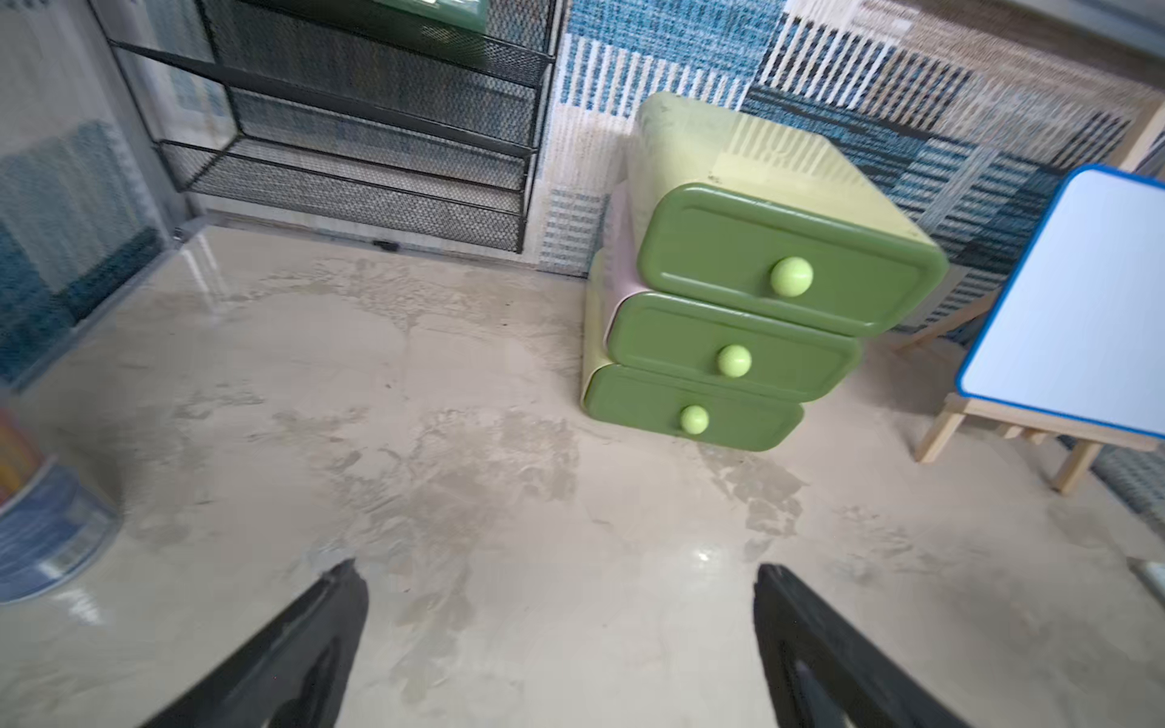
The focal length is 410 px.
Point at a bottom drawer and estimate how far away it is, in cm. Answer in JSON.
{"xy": [633, 398], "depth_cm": 35.8}
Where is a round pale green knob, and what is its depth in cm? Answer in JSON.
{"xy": [790, 276], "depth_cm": 25.1}
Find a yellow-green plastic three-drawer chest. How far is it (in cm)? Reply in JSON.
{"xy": [758, 261], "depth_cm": 25.5}
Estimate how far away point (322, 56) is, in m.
0.410
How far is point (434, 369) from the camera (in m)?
0.399
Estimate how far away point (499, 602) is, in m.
0.273
